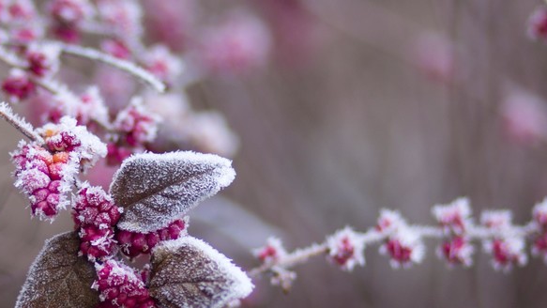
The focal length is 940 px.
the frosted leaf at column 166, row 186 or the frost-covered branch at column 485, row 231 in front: frosted leaf
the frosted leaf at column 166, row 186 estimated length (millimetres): 24
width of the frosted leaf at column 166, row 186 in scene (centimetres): 1.4
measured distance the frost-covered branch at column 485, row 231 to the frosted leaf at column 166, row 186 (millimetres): 79
